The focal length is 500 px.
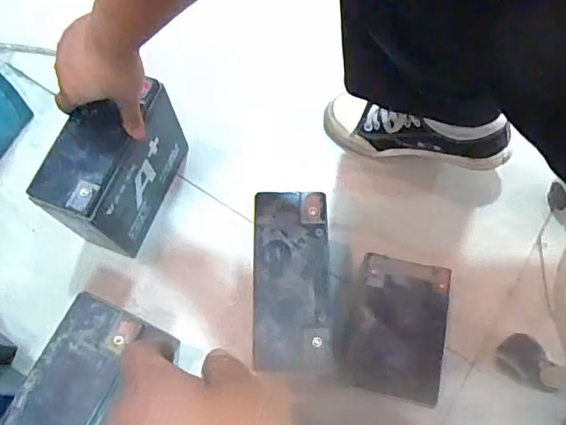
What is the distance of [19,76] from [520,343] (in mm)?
774

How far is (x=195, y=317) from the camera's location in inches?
24.65

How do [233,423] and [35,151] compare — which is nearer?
[233,423]

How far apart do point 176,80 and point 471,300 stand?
19.23 inches

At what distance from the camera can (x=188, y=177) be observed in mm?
702

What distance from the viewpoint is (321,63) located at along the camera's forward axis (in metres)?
0.692

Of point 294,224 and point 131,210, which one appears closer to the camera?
point 294,224

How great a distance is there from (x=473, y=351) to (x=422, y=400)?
144mm

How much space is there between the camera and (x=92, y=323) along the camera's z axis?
1.537ft

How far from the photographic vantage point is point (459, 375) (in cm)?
62.7

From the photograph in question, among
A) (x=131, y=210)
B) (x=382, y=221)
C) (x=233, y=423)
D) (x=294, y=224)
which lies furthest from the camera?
(x=382, y=221)

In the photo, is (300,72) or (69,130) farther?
(300,72)

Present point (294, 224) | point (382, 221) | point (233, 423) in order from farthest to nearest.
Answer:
1. point (382, 221)
2. point (294, 224)
3. point (233, 423)

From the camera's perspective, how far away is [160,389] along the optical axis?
20.6cm

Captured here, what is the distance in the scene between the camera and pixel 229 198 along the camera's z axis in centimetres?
70.3

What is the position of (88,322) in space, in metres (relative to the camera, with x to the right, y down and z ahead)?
(-0.182, 0.102, 0.469)

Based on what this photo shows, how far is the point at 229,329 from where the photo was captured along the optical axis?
2.030 ft

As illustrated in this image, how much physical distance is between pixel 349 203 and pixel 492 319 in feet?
0.779

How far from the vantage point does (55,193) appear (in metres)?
0.508

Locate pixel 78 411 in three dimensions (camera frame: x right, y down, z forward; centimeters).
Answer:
(-18.1, 17.5, 44.3)

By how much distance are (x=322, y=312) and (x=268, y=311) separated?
5.2 centimetres

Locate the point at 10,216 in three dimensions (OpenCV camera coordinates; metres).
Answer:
(-0.370, 0.005, 0.682)

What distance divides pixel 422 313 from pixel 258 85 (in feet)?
1.229
